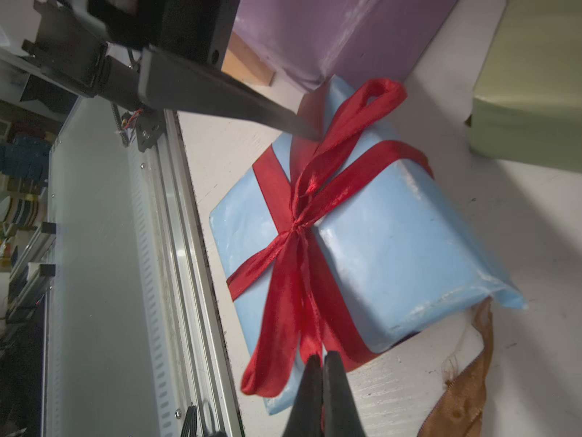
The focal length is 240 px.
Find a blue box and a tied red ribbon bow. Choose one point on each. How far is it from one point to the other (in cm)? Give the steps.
Blue box: pixel (412, 267), depth: about 10.8 cm
Tied red ribbon bow: pixel (306, 319), depth: about 12.4 cm
Gap in the image plane: about 5.4 cm
Depth gap = 12.4 - 10.8 = 1.6 cm
Total distance = sqrt(gap in the image plane^2 + depth gap^2) = sqrt(5.4^2 + 1.6^2) = 5.6 cm
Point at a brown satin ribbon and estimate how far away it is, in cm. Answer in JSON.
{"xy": [454, 419], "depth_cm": 15.1}
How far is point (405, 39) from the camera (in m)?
0.175
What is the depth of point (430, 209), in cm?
10.9
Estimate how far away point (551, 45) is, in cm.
10.3
